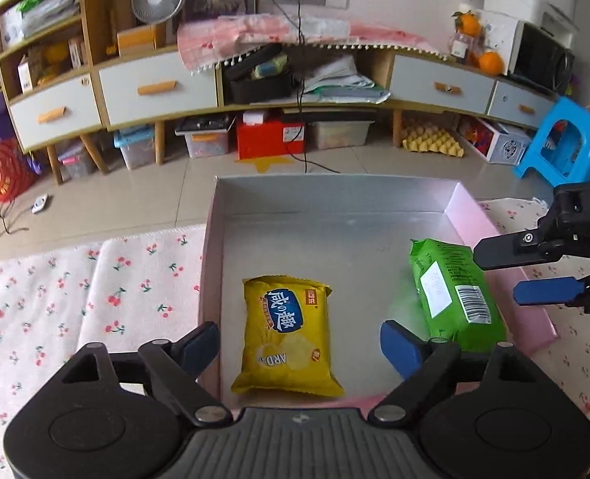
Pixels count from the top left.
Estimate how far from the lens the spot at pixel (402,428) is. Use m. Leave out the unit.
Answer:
0.054
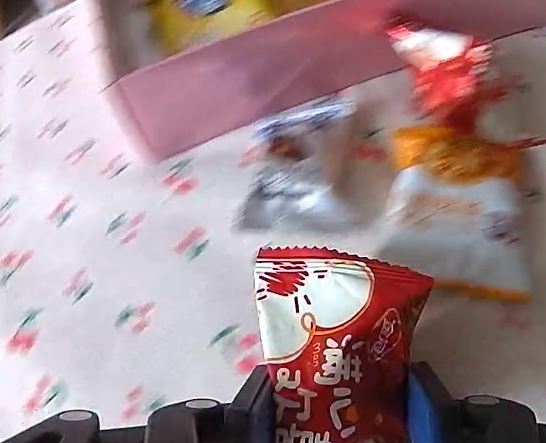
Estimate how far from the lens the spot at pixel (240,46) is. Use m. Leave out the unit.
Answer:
0.207
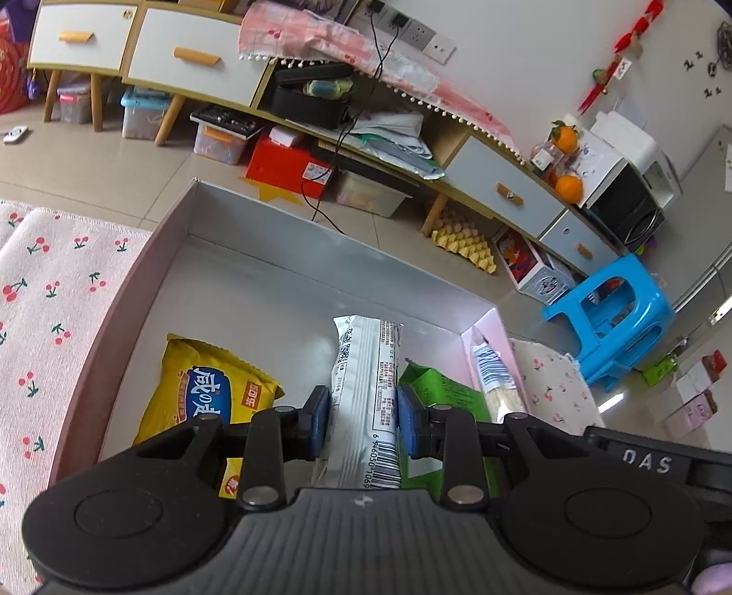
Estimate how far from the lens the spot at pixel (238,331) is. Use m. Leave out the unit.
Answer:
0.190
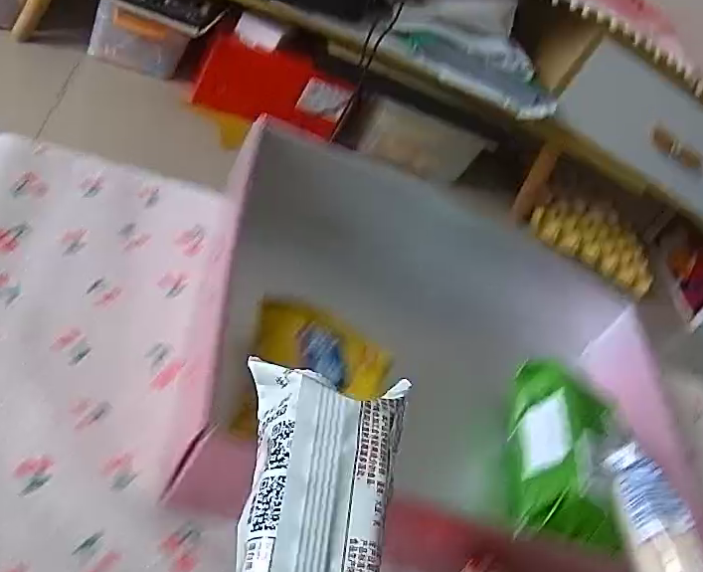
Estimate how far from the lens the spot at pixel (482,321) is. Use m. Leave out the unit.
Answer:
0.416
